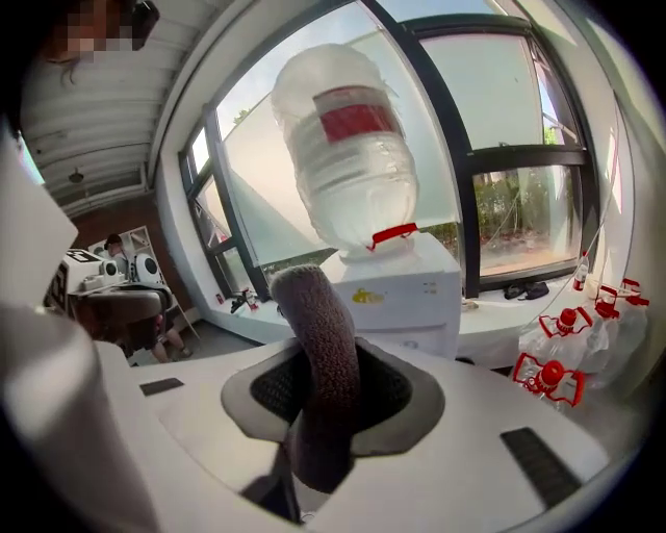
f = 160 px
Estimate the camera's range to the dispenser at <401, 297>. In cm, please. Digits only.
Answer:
24.3
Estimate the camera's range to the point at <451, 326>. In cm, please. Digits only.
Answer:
23.4
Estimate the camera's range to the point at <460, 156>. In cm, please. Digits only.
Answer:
49.3
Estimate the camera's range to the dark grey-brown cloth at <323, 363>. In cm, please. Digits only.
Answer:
7.4
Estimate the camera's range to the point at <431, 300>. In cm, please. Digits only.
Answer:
22.7
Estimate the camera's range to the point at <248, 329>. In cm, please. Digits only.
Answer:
137.9
